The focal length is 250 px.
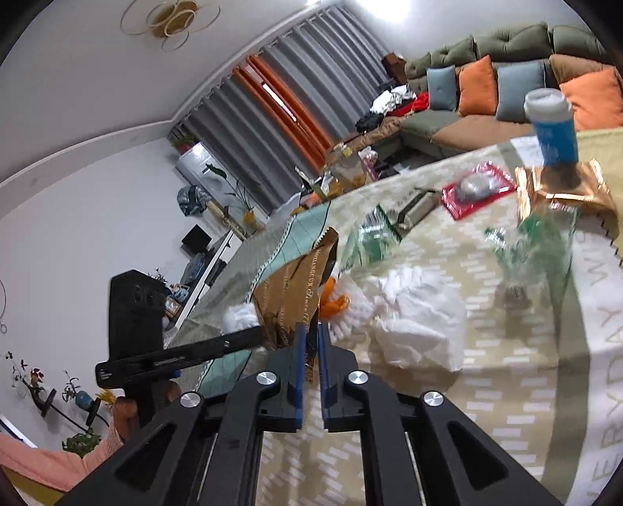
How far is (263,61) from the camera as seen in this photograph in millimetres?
2710

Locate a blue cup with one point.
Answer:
(552, 128)

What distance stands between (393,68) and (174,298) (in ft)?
12.027

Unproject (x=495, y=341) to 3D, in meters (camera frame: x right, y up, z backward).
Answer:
(0.108, -0.050, -0.107)

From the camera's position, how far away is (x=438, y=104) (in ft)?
4.996

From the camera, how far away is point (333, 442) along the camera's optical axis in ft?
0.404

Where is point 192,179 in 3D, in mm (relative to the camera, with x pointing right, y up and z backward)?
(-1739, 1107, -3192)

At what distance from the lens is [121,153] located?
230.7cm

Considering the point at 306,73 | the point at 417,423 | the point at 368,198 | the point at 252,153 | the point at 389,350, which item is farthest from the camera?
the point at 252,153

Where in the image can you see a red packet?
(478, 188)

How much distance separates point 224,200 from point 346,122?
2091 millimetres

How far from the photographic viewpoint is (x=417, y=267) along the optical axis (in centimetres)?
18.9

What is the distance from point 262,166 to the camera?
140.11 inches

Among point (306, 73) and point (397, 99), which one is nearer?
point (397, 99)

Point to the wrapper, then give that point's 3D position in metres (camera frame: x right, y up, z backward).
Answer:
(296, 288), at (-0.010, -0.023, -0.160)

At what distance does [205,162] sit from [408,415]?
3.737 meters

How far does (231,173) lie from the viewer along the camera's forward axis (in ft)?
11.404

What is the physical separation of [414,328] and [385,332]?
0.020 m

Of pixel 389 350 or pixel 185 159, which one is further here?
pixel 185 159

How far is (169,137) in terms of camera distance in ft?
10.734
